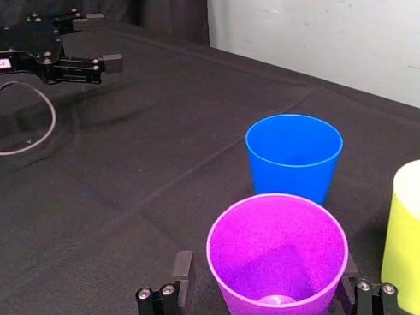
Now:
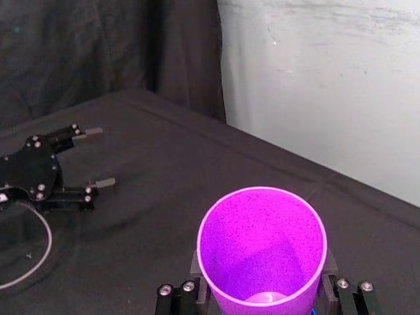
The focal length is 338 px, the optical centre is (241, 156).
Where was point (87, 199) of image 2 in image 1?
[95, 67]
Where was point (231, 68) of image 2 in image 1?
[214, 12]
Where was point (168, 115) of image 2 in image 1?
[156, 41]
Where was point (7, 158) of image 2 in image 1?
[7, 28]
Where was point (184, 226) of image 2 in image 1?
[184, 118]
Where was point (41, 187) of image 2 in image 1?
[47, 53]
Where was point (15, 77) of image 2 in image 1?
out of view
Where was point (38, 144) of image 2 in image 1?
[38, 19]
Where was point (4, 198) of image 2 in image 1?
[8, 64]
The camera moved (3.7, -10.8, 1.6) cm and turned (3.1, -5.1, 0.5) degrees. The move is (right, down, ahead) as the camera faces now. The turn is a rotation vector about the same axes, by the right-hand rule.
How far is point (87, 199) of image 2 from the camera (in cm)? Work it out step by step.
Same point in image 1: (95, 67)
Lens distortion: small
With the camera's turn undone = (95, 67) rotated by (-3.1, 5.1, -0.5) degrees = (130, 90)
Parallax in y = 90 - 199 = -109 px
Pixels from centre = 90 - 156 = -66 px
Depth = (focal length * move down - pixels from centre * move ahead) / parallax = (338 * (-10.8) - (-66) * 1.6) / (-109) = (-3650.4 - (-105.6)) / (-109) = -3544.8 / (-109) = 32.5 cm
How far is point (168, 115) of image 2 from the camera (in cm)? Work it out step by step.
Same point in image 1: (156, 41)
Lens distortion: small
With the camera's turn undone = (156, 41) rotated by (-3.1, 5.1, -0.5) degrees = (188, 64)
Parallax in y = 64 - 115 = -51 px
Pixels from centre = 64 - 156 = -92 px
Depth = (focal length * move down - pixels from centre * move ahead) / parallax = (338 * (-10.8) - (-92) * 1.6) / (-51) = (-3650.4 - (-147.2)) / (-51) = -3503.2 / (-51) = 68.7 cm
